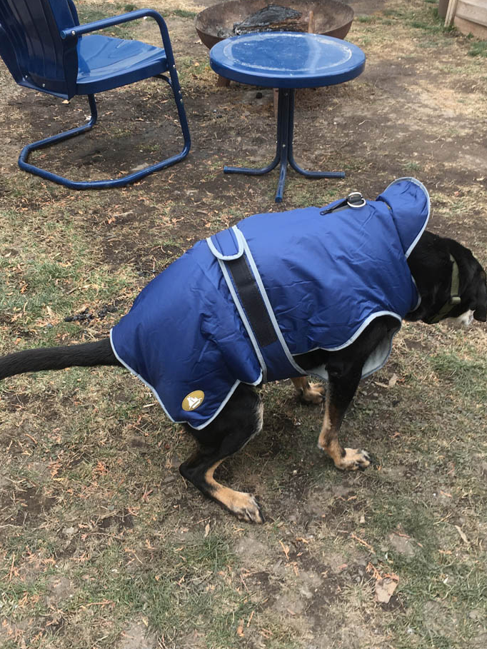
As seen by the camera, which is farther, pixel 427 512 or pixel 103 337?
pixel 103 337

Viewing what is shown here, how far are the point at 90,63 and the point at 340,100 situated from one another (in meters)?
2.30

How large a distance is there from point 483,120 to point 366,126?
0.96m

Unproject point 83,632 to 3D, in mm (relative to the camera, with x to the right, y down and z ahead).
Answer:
(-475, 915, 1881)

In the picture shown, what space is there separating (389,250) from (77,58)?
2625mm

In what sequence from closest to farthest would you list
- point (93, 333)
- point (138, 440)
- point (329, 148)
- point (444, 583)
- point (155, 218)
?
point (444, 583) → point (138, 440) → point (93, 333) → point (155, 218) → point (329, 148)

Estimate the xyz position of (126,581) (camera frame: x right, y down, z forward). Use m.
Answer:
(-0.37, 0.82, 2.01)

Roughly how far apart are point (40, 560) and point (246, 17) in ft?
16.5

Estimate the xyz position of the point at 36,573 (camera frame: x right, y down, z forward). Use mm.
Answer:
(-667, 801, 2027)

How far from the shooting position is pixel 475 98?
5.33m

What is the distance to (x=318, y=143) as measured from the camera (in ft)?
15.4

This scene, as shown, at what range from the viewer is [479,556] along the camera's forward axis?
2076 mm

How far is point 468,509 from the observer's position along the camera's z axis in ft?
7.29

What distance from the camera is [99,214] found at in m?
3.85

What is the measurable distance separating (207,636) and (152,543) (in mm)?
362

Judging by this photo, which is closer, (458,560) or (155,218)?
(458,560)

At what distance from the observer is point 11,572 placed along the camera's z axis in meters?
2.03

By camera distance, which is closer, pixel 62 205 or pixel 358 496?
pixel 358 496

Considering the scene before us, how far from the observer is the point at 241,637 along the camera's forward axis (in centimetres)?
188

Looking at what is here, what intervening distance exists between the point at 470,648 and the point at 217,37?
14.9 feet

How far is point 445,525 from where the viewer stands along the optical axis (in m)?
2.17

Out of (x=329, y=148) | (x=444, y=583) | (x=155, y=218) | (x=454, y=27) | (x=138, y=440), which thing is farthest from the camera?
(x=454, y=27)

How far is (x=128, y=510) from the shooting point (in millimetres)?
2226
